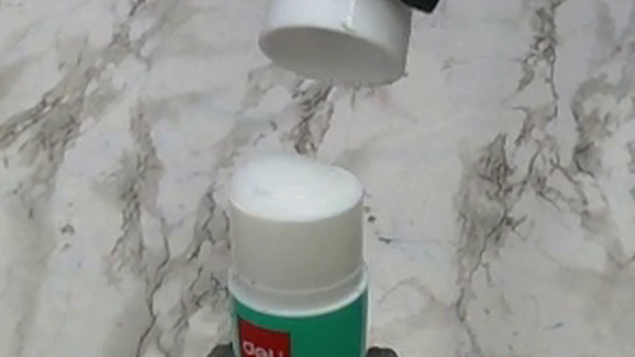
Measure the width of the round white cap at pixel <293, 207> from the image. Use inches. Around 0.7 inches
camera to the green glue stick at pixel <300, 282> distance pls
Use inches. Around 4.2 inches
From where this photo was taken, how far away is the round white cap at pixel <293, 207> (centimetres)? Around 10.4 centimetres
